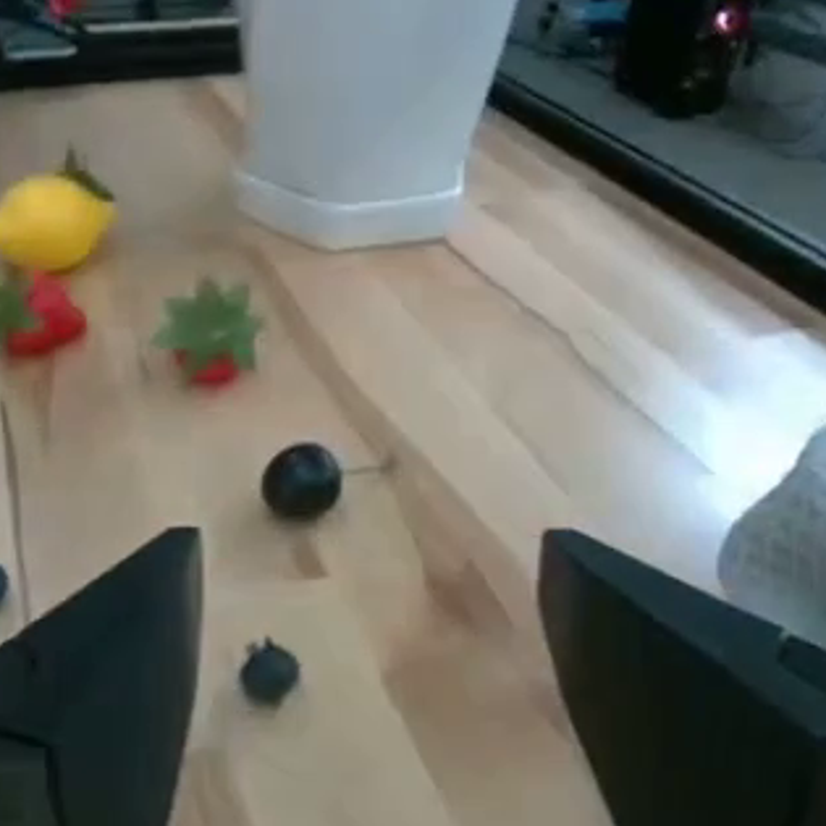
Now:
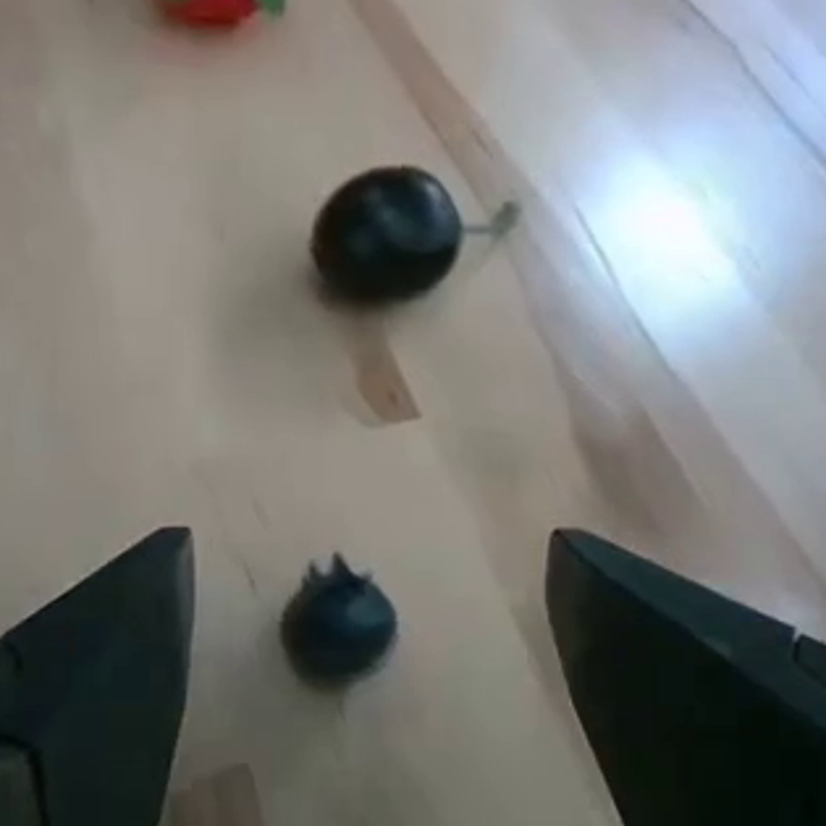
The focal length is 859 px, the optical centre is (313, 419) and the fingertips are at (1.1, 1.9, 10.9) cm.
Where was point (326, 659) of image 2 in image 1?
[263, 688]
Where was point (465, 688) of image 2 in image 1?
[345, 707]
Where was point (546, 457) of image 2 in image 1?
[406, 591]
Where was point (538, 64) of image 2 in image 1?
[428, 371]
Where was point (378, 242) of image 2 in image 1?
[295, 483]
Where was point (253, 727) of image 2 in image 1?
[221, 727]
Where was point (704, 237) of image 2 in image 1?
[526, 457]
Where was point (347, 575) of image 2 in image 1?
[272, 646]
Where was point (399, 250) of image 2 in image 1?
[307, 486]
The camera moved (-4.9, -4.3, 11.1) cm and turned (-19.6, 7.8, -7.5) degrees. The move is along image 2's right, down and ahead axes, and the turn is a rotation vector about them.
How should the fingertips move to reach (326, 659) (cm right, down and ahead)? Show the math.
Same point in image 1: (263, 688)
Lens distortion: small
Without the rotation = (263, 688) rotated by (19.6, -7.8, 7.5) degrees = (133, 372)
Disparity in y = 372 - 659 = -287 px
Pixels from centre = 372 - 419 = -47 px
Depth = (focal length * move down - pixels from centre * move ahead) / disparity = (859 * (-4.3) - (-47) * 11.1) / (-287) = (-3693.7 - (-521.7)) / (-287) = -3172 / (-287) = 11.1 cm
Right of the camera = (x - centre x) * depth / focal length = (326 - 313) * 11.1 / 859 = 0.2 cm
Down from the camera = (y - centre y) * depth / focal length = (659 - 419) * 11.1 / 859 = 3.1 cm
From the fingertips = (right, down, depth) - fingertips = (0.2, 3.1, 11.1) - (1.1, 1.9, 10.9) = (-0.9, 1.2, 0.2) cm
Would the fingertips close on that exact spot? maybe
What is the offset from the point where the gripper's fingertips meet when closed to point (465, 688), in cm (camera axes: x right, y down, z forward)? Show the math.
Same point in image 1: (345, 707)
Lens distortion: small
Without the rotation = (345, 707) rotated by (19.6, -7.8, 7.5) degrees = (211, 398)
Disparity in y = 398 - 688 = -290 px
Pixels from centre = 398 - 419 = -21 px
Depth = (focal length * move down - pixels from centre * move ahead) / disparity = (859 * (-4.3) - (-21) * 11.1) / (-290) = (-3693.7 - (-233.1)) / (-290) = -3460.6 / (-290) = 11.9 cm
Right of the camera = (x - centre x) * depth / focal length = (465 - 313) * 11.9 / 859 = 2.1 cm
Down from the camera = (y - centre y) * depth / focal length = (688 - 419) * 11.9 / 859 = 3.7 cm
From the fingertips = (right, down, depth) - fingertips = (2.1, 3.7, 11.9) - (1.1, 1.9, 10.9) = (1.0, 1.8, 1.0) cm
Would the fingertips close on that exact spot? no
